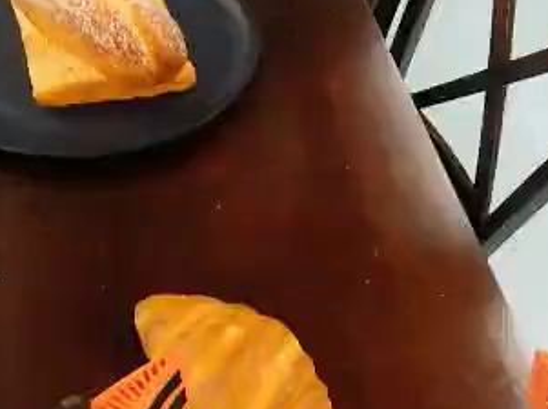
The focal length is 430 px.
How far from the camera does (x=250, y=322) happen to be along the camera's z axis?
0.230 meters

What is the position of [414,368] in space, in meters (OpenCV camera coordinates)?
(0.087, 0.102, 0.251)

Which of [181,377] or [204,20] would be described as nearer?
[181,377]

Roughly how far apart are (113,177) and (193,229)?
7.0cm

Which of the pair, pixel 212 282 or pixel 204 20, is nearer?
pixel 212 282

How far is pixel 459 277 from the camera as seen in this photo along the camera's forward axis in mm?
287

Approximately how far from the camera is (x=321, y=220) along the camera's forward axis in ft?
1.031

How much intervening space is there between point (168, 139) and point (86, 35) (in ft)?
0.246

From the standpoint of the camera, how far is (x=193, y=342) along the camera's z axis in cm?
22.5

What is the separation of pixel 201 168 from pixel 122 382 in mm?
206

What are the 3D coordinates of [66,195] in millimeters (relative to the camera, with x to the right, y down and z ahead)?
(-135, -4, 323)

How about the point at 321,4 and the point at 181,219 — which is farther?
the point at 321,4

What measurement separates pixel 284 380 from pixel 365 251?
12.1 centimetres

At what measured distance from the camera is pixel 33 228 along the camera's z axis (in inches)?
12.15

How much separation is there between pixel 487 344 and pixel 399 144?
0.582ft

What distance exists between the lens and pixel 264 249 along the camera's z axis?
30.0cm

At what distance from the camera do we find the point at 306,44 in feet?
1.388

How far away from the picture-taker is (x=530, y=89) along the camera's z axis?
1520 millimetres

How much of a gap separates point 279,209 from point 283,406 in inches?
5.85

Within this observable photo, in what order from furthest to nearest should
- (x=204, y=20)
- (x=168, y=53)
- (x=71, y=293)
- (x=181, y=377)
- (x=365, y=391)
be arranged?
(x=204, y=20)
(x=168, y=53)
(x=71, y=293)
(x=365, y=391)
(x=181, y=377)

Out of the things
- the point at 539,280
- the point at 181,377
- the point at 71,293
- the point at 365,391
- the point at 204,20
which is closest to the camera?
the point at 181,377

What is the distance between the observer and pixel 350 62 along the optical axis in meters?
0.412

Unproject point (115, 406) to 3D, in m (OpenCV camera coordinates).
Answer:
(-0.050, 0.064, 0.140)
